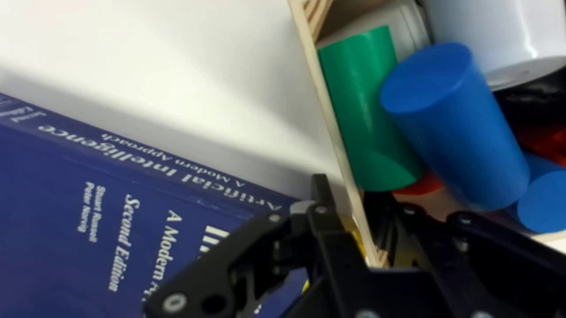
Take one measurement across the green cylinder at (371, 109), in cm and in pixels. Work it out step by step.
Physical size ≈ 6.2 cm
Opposite edges: (352, 36), (393, 189)
Size in pixels = √((393 − 352)² + (189 − 36)²) = 158 px
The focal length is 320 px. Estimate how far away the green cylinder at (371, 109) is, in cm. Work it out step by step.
Depth = focal length × physical size ÷ size in pixels = 320 × 6.2 ÷ 158 = 12.6 cm
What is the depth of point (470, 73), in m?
0.102
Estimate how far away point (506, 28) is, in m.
0.108
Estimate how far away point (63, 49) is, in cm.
18.5
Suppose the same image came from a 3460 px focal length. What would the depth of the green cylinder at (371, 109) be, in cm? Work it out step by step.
Depth = focal length × physical size ÷ size in pixels = 3460 × 6.2 ÷ 158 = 135.8 cm
